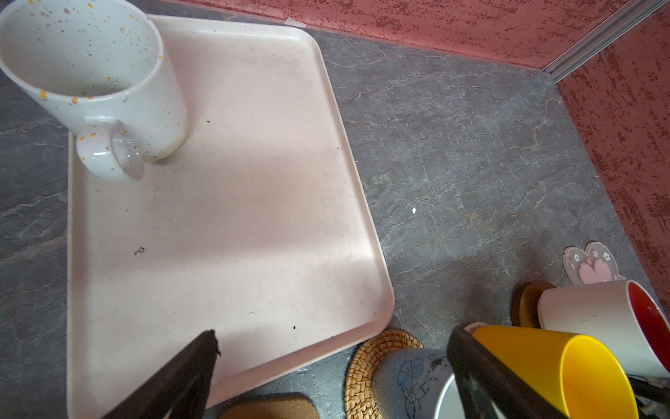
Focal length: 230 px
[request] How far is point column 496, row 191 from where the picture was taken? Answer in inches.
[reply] 14.5
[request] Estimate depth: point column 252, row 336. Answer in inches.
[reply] 8.5
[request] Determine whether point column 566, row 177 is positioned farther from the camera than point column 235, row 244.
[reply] yes
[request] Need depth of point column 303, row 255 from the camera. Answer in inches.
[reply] 9.9
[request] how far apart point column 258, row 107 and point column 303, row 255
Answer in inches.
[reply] 7.0
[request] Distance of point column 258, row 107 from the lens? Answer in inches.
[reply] 11.4
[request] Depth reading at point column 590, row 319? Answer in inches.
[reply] 9.5
